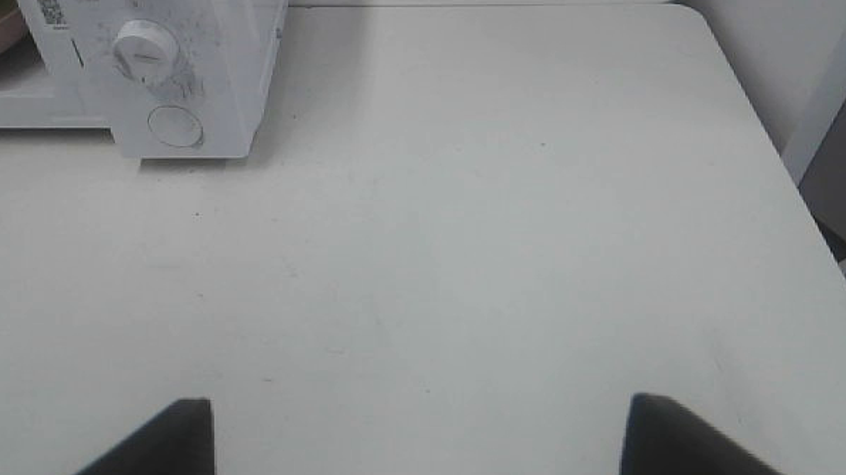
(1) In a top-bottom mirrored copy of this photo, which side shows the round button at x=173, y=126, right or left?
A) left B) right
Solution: A) left
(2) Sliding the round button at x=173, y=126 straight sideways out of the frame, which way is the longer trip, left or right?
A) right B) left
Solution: A) right
